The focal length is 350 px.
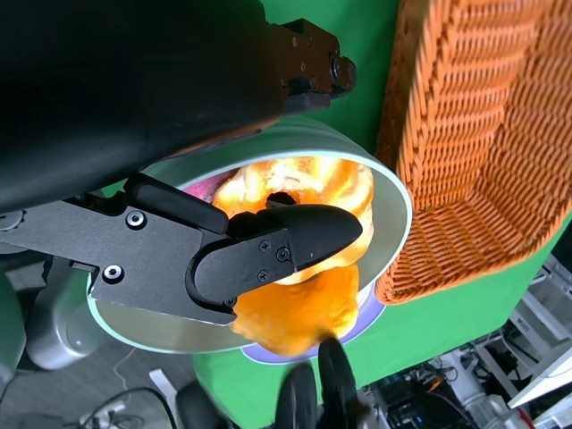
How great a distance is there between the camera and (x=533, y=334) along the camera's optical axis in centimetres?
119.7

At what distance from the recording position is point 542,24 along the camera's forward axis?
27.0cm

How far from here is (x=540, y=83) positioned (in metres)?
0.29

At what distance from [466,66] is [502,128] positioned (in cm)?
9.0

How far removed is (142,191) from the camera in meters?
0.10

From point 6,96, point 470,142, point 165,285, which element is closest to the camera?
point 6,96

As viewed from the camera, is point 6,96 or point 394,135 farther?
point 394,135

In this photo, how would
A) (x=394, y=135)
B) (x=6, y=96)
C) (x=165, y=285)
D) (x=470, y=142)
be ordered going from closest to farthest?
1. (x=6, y=96)
2. (x=165, y=285)
3. (x=394, y=135)
4. (x=470, y=142)

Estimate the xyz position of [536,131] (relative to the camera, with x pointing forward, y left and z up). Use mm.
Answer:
(310, -219, 75)

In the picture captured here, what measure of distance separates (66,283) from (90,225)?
1.239 ft

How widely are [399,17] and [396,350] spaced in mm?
585

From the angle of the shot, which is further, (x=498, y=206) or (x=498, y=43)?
(x=498, y=206)

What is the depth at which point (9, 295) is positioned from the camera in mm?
333

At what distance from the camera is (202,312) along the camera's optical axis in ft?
0.38

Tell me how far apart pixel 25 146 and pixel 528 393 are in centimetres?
170.9

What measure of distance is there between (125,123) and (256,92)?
3.6 cm

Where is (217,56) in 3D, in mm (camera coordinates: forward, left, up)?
(82, 18, 37)

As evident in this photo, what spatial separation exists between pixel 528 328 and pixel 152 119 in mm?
1483

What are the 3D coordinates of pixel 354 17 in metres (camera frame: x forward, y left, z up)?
(0.232, -0.041, 0.132)

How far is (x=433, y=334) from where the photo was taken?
2.157 feet

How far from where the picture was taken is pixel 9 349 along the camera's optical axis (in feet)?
1.03

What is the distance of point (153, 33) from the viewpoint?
0.07 metres
